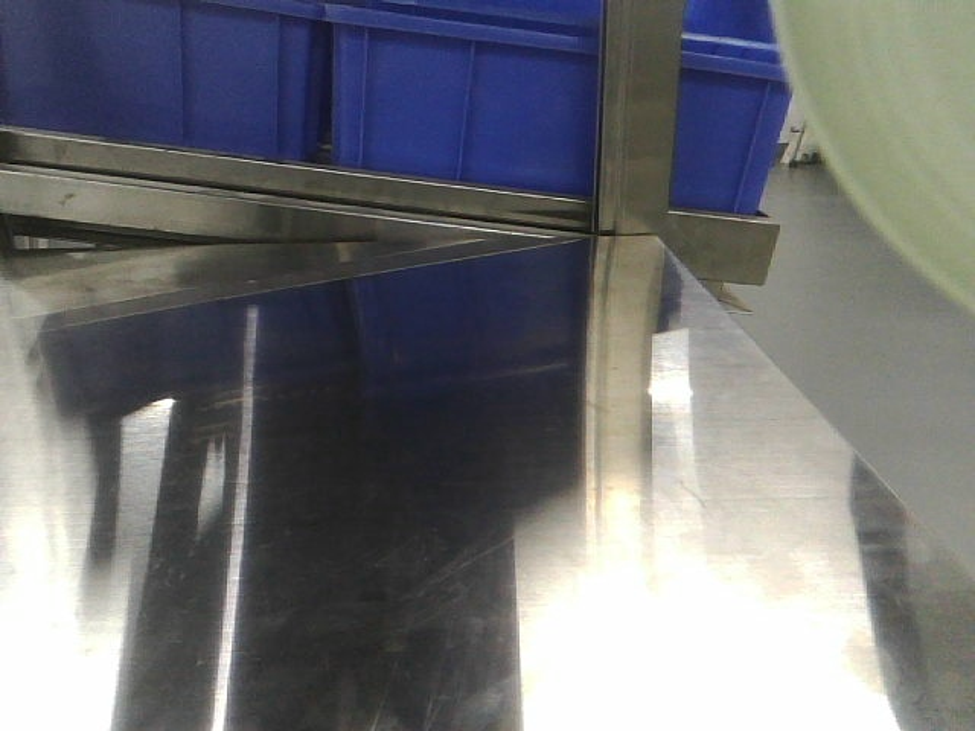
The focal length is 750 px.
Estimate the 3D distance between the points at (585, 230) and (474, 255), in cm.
11.5
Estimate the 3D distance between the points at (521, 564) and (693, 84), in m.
0.61
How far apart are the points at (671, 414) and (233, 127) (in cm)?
64.7
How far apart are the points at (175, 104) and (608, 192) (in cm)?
48.3
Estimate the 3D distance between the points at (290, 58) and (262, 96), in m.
0.05
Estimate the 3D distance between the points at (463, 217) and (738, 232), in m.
0.28
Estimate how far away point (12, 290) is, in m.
0.72
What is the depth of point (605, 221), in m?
0.71
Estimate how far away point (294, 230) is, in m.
0.70
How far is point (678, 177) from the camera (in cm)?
77.7
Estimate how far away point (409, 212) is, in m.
0.75
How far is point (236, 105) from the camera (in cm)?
82.4
